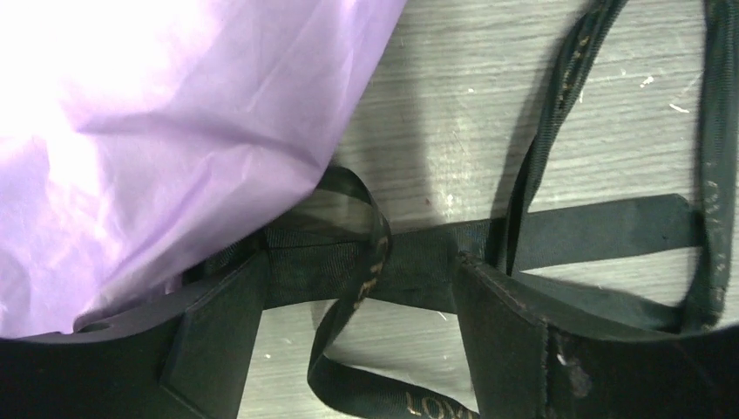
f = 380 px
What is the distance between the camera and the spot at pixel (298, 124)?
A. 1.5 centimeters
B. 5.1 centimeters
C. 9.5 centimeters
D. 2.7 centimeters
C. 9.5 centimeters
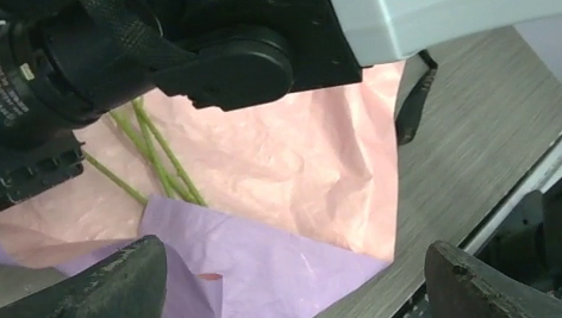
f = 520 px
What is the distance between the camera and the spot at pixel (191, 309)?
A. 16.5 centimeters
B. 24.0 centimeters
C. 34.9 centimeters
C. 34.9 centimeters
